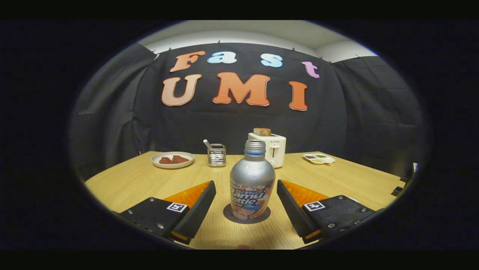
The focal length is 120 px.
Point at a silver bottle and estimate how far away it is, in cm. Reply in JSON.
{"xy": [252, 183], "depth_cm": 15.3}
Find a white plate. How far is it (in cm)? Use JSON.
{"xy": [172, 159], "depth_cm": 50.9}
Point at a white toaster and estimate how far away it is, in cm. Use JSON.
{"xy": [275, 149], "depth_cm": 44.4}
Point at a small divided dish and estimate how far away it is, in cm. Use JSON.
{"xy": [319, 158], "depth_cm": 55.0}
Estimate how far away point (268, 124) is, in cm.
75.4
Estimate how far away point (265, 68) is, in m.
0.70
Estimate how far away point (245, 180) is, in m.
0.15
